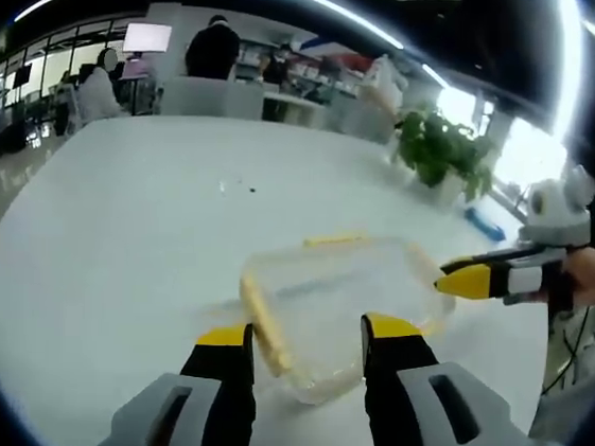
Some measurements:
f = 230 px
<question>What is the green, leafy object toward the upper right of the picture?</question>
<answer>A potted plant</answer>
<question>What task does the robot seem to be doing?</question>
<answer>The robot seems to be reaching to grasp a clear, yellow-edged item on the table.</answer>
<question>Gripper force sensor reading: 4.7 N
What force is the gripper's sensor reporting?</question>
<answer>The gripper's force sensor is reporting 4.7 N.</answer>
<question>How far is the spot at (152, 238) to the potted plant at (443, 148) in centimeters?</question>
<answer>67.7 cm</answer>
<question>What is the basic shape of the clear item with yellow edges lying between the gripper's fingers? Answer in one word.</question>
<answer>Rectangle</answer>
